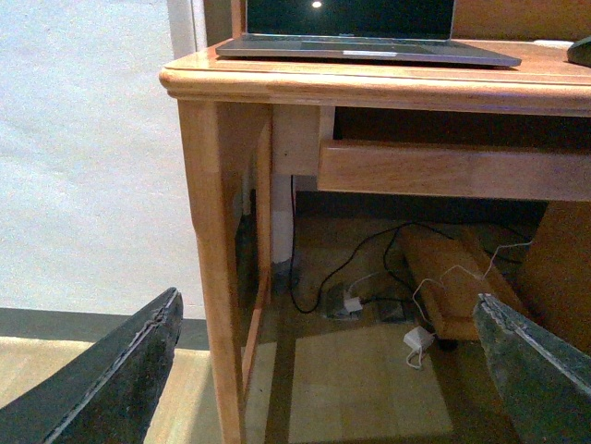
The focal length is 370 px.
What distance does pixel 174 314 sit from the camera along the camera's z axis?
0.10 metres

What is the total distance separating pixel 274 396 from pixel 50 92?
2.451ft

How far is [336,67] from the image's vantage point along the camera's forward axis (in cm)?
33.1

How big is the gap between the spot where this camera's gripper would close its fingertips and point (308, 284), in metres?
1.06

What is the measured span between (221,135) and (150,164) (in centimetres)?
37.4

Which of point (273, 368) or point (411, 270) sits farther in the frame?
point (411, 270)

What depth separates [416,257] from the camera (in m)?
1.18

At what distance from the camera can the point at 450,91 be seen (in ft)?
0.97

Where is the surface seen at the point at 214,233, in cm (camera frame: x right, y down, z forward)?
(-8.7, 0.7, 40.2)

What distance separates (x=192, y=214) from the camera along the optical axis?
391mm

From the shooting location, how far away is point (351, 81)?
0.30 metres

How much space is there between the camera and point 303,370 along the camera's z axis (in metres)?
0.90

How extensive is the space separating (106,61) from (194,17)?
15.8 cm

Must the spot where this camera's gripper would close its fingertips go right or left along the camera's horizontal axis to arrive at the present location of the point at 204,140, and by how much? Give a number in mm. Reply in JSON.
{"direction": "left", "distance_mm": 94}

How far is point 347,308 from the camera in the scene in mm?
1046

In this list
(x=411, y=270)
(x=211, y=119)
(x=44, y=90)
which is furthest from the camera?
(x=411, y=270)

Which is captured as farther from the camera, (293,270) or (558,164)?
(293,270)

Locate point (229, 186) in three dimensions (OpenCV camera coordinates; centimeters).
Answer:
(-7.2, -4.5, 40.5)

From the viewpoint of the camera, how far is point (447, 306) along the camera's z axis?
0.99 meters

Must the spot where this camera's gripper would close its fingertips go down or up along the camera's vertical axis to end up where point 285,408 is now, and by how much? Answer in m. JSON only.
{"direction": "down", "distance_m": 0.382}

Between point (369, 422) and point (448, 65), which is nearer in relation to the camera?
point (448, 65)

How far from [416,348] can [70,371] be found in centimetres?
98.9

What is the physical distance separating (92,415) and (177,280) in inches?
30.99

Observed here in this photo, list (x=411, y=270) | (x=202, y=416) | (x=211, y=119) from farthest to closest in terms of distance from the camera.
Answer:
(x=411, y=270) > (x=202, y=416) > (x=211, y=119)

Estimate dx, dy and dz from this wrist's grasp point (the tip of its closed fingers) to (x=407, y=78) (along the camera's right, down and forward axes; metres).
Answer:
(0.084, -0.144, 0.200)

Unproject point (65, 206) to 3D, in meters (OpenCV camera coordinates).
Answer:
(-0.454, -0.041, 0.722)

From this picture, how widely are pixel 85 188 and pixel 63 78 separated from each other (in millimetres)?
199
